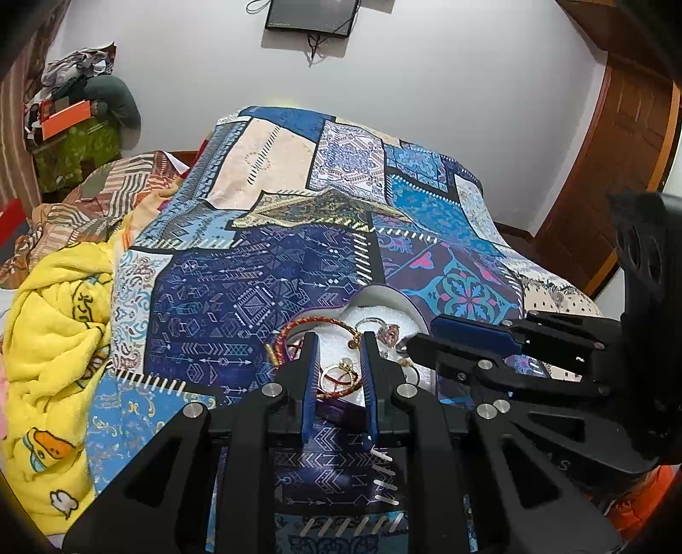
Operator: Depth estimate for pixel column 257, row 118, please. Measure in millimeters.
Robot: ~501 mm
Operator: How far is pixel column 435, row 409 from me, looking through this camera (millimeters)?
Robot: ~68 mm
Operator: Tell me how far into the scene pixel column 165, row 185 sits, measured from the camera. Measure in millimeters.
Robot: ~651 mm
Operator: the depth at pixel column 485, row 180 (millimeters)?
Robot: ~1538 mm
